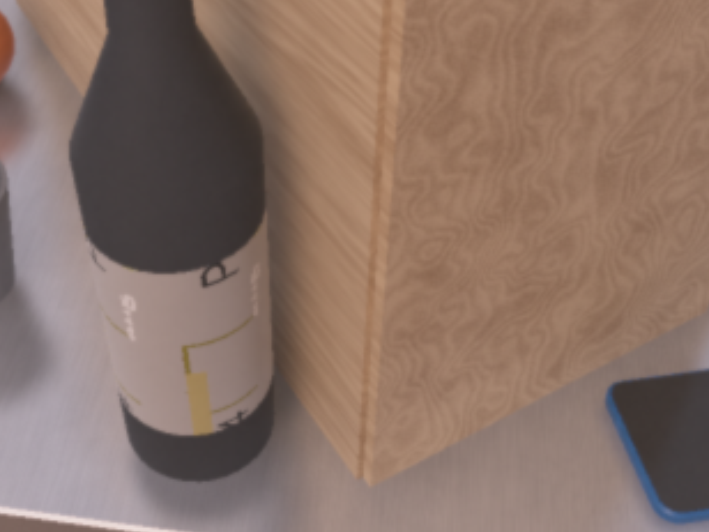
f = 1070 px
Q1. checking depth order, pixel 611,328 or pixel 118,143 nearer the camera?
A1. pixel 118,143

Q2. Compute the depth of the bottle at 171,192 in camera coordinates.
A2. around 384 mm

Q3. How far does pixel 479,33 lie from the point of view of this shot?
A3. around 353 mm

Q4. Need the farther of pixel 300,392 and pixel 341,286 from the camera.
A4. pixel 300,392

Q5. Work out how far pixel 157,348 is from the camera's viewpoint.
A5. around 448 mm

